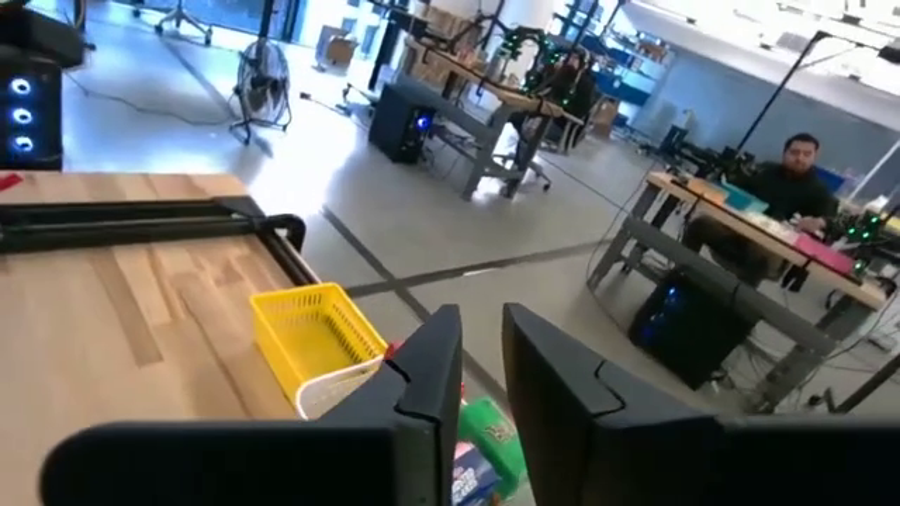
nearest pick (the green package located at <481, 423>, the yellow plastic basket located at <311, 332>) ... the green package
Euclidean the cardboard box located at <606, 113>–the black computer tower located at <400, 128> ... 3009mm
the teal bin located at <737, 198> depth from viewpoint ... 2659mm
